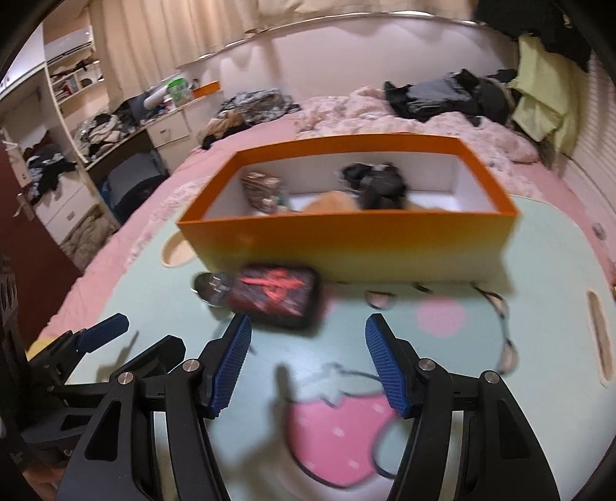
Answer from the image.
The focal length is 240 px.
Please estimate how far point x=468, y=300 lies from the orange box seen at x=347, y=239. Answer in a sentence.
The distance of point x=468, y=300 from the orange box seen at x=347, y=239 is about 10.1 cm.
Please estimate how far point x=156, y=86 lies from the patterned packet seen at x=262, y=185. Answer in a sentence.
The distance of point x=156, y=86 from the patterned packet seen at x=262, y=185 is about 193.2 cm.
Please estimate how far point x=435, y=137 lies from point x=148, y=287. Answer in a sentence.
The distance of point x=435, y=137 from point x=148, y=287 is about 33.5 cm.
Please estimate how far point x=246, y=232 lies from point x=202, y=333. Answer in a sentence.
The distance of point x=246, y=232 from point x=202, y=333 is about 8.7 cm.
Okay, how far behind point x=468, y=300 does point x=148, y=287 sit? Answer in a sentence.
Subtracting the depth of point x=468, y=300 from that of point x=148, y=287 gives 7.7 cm.
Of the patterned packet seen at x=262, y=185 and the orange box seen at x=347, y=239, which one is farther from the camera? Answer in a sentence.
Of the orange box seen at x=347, y=239 and the patterned packet seen at x=262, y=185, the one sitting further away is the patterned packet.
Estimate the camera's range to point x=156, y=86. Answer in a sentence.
The distance between the lens and point x=156, y=86 is 118.0 cm.
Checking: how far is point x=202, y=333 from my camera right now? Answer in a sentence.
The range from the camera to point x=202, y=333 is 16.6 cm.
